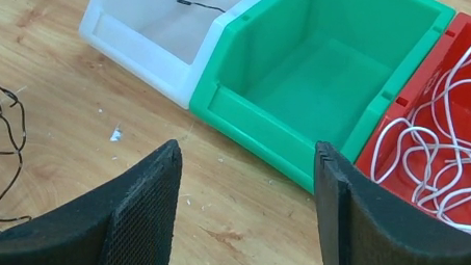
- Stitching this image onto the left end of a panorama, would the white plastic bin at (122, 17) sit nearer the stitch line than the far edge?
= no
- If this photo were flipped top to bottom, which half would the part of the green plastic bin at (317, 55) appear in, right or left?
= right
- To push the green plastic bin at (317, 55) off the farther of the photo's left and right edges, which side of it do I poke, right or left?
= right
